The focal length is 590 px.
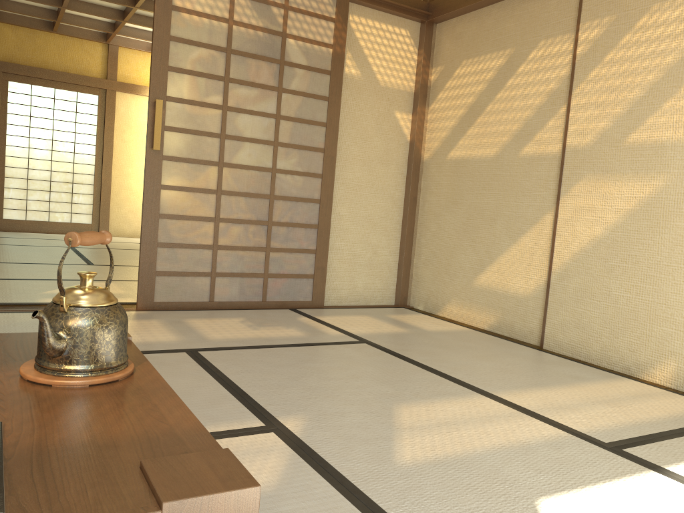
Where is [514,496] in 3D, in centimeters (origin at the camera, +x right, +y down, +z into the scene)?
(46, 64, 159)

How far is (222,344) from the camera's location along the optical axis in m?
2.97

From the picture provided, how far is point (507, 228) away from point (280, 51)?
1.91 meters

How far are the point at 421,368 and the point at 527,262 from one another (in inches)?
51.7

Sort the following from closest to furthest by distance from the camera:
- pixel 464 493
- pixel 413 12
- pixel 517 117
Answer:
1. pixel 464 493
2. pixel 517 117
3. pixel 413 12

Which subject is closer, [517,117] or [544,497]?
[544,497]

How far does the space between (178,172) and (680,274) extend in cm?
287

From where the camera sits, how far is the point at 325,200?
425cm

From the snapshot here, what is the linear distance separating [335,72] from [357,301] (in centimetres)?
171

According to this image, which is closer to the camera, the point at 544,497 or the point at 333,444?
the point at 544,497

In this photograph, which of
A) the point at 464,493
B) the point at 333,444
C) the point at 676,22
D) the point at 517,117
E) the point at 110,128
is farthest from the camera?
the point at 110,128

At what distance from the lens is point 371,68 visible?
14.6 ft

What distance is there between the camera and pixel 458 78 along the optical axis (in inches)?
172

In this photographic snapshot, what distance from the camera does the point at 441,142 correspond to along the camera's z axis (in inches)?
178

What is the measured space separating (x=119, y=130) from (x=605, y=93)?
25.2ft

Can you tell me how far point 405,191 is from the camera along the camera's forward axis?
4.71 m

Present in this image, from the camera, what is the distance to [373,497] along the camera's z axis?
4.97ft

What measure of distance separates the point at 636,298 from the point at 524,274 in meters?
0.78

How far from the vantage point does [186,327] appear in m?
3.28

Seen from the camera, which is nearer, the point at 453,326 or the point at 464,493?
the point at 464,493

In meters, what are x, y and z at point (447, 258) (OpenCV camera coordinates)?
(0.78, 0.01, 4.41)

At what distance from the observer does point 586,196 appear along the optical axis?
3367 mm

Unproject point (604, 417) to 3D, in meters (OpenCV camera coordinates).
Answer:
(1.03, 0.63, 2.33)
